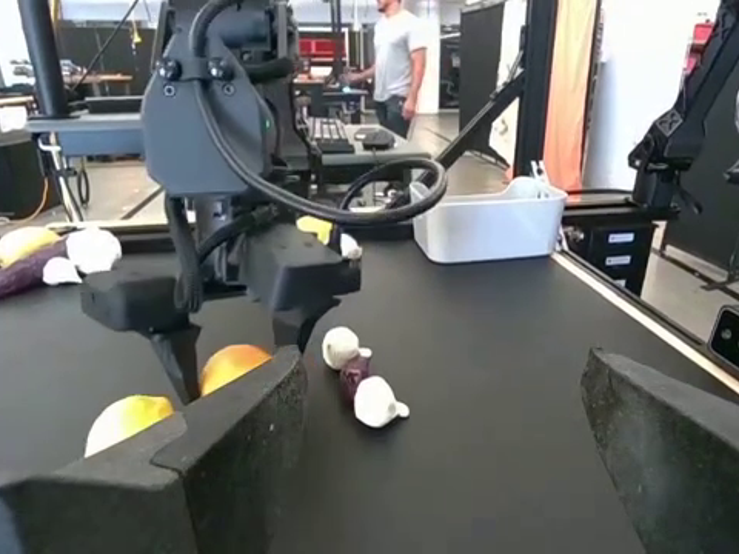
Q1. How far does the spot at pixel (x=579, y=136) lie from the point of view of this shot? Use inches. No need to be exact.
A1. 136 inches.

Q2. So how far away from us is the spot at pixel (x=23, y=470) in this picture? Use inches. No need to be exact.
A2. 13 inches.

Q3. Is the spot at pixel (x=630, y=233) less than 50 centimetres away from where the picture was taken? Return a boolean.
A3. False

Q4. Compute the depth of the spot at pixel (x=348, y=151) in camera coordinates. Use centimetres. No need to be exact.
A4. 110 centimetres.

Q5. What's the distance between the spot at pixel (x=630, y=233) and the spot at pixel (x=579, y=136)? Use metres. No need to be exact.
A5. 2.98 metres.

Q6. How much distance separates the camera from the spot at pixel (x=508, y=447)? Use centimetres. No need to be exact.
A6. 33 centimetres.

